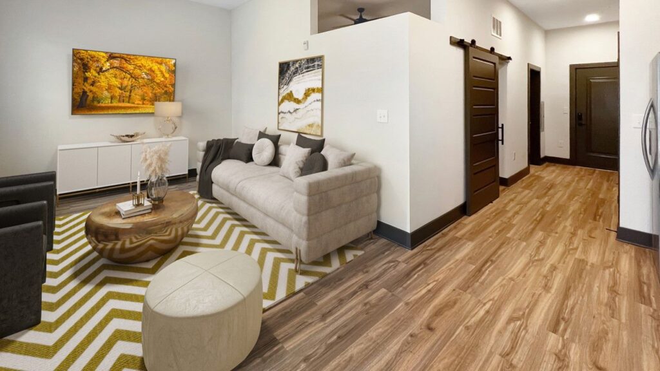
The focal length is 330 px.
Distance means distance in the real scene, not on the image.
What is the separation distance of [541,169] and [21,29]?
28.1ft

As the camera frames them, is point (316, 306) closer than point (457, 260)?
Yes

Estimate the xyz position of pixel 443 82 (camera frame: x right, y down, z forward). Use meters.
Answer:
(1.16, -1.05, 3.37)

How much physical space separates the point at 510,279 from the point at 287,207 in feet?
5.98

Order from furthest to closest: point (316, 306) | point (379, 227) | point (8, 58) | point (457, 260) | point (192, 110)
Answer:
point (192, 110) > point (8, 58) > point (379, 227) > point (457, 260) > point (316, 306)

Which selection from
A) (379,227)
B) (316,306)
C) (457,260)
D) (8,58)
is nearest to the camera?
(316,306)

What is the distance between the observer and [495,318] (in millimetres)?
2039

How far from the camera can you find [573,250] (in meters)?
2.99

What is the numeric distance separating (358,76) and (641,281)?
289 centimetres

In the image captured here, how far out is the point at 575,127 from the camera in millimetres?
6672

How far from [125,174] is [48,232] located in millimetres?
2369

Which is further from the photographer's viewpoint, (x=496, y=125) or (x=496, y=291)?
(x=496, y=125)

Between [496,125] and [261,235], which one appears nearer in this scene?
[261,235]

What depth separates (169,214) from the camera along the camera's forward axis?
8.87ft

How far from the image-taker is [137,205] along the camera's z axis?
274cm

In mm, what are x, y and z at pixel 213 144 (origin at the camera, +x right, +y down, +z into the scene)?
(-1611, -567, 4551)

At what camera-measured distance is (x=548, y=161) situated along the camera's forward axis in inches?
284

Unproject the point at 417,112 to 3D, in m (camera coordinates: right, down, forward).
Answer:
(0.81, -0.67, 3.03)

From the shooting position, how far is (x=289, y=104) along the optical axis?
14.9ft

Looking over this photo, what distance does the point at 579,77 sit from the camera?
6.48 metres

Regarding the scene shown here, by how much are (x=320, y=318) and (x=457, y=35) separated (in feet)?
10.6

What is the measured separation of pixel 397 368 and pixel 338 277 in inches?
37.6

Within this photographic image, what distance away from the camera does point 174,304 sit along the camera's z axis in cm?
151
